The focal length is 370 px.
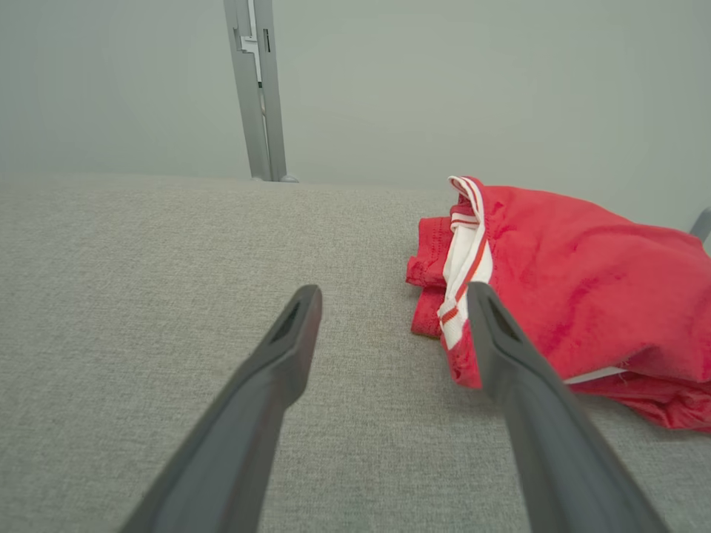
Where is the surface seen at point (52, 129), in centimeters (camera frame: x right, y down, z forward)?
(-60.3, -27.3, 74.8)

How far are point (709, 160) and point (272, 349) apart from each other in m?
0.97

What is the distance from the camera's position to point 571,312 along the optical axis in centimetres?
18.0

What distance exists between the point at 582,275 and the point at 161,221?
337 mm

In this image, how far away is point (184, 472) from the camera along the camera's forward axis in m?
0.06

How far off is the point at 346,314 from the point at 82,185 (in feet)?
1.20

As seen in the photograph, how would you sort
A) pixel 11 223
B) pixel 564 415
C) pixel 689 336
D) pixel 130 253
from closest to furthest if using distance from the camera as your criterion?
pixel 564 415
pixel 689 336
pixel 130 253
pixel 11 223

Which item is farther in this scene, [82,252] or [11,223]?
[11,223]

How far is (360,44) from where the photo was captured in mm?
626

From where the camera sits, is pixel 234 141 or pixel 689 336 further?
pixel 234 141

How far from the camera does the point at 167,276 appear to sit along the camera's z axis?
27.4 centimetres

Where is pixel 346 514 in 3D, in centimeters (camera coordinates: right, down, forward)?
(-0.4, 10.7, 15.7)

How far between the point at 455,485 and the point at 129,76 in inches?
32.22

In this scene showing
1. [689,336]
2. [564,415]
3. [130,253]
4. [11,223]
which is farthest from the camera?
[11,223]

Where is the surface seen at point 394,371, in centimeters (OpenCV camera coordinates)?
(2.3, 6.1, 21.2)

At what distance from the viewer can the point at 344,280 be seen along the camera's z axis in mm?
276

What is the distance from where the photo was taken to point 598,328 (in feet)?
0.56

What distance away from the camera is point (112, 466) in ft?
0.56

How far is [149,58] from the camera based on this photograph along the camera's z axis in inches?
25.88

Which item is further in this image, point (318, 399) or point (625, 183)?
point (625, 183)

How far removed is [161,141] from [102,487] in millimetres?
727

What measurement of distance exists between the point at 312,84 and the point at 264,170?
0.20 m

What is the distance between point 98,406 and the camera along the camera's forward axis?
7.62 inches
